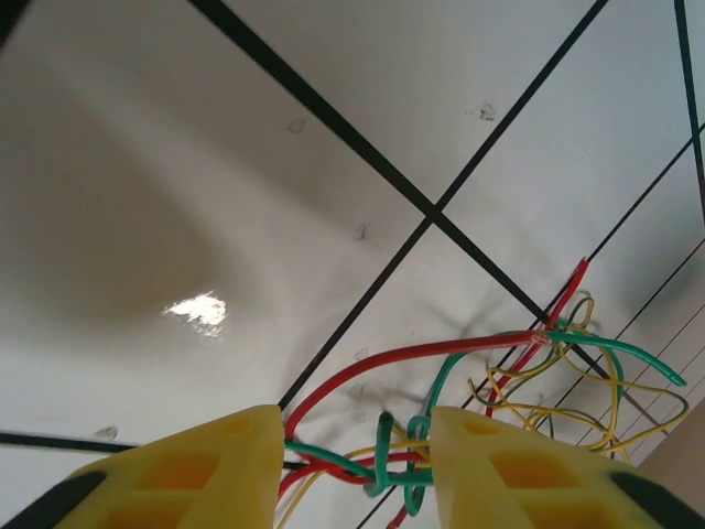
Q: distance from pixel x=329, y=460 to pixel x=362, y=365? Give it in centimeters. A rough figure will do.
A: Best guess: 4 centimeters.
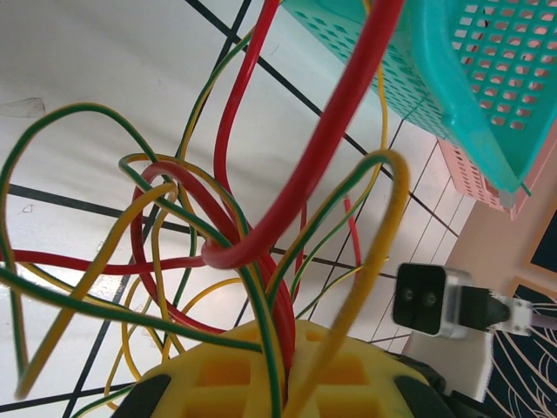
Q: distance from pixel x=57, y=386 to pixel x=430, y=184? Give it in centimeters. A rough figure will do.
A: Best guess: 41 centimeters.
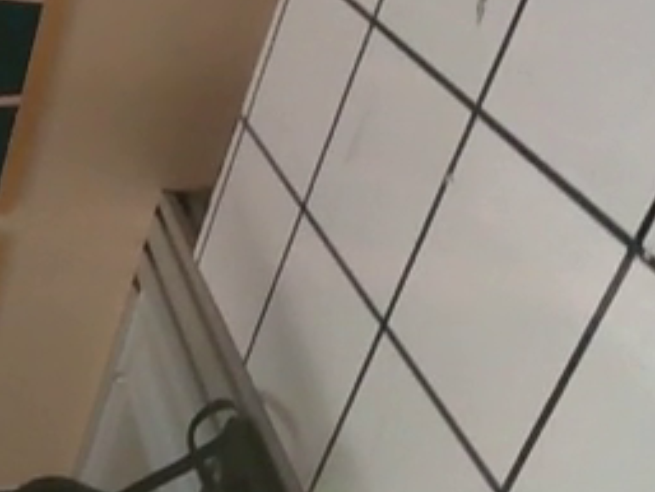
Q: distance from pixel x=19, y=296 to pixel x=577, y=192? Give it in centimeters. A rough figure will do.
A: Best guess: 47 centimeters.
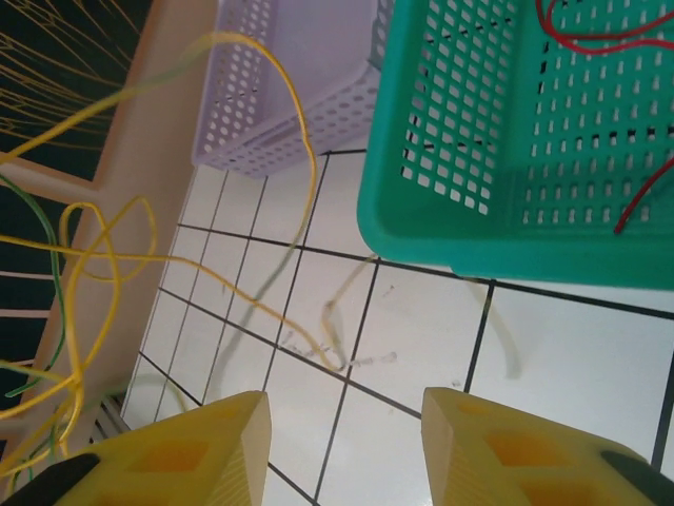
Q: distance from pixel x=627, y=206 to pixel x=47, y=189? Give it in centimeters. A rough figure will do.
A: Best guess: 68 centimeters.
